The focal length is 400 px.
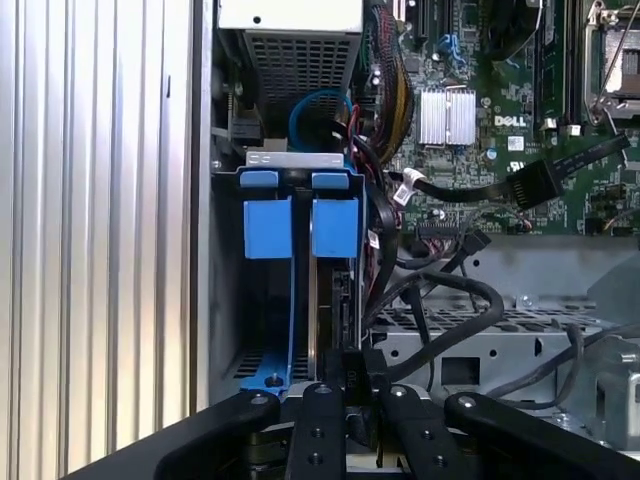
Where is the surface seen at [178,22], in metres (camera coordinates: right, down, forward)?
(-0.121, -0.189, 0.333)

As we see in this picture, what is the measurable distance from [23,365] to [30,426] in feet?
0.17

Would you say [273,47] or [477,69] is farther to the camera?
[477,69]

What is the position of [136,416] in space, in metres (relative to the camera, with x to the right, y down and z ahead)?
(-0.155, 0.145, 0.329)

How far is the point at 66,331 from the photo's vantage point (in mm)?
327

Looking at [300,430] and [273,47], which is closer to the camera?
[300,430]

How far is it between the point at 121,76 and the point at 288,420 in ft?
1.08

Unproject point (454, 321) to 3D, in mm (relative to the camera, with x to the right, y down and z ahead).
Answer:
(94, 54, 277)

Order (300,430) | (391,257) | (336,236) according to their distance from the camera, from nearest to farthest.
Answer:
(300,430) → (336,236) → (391,257)

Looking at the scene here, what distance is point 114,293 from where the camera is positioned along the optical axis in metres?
0.33

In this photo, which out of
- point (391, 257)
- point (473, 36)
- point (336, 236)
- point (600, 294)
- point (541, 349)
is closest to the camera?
point (336, 236)

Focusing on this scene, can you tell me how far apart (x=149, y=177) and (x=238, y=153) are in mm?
169

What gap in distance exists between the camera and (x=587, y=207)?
322 millimetres

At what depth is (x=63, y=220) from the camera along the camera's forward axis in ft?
1.07

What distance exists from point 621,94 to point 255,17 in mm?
311

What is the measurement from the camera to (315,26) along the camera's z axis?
0.17m

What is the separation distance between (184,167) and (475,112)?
0.24 m

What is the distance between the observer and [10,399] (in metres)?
0.33

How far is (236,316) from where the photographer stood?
23.9cm

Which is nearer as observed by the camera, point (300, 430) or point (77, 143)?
point (300, 430)

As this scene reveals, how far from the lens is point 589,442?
0.09 meters

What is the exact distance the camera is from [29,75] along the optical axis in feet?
1.07

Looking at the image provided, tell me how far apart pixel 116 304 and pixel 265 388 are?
0.631ft
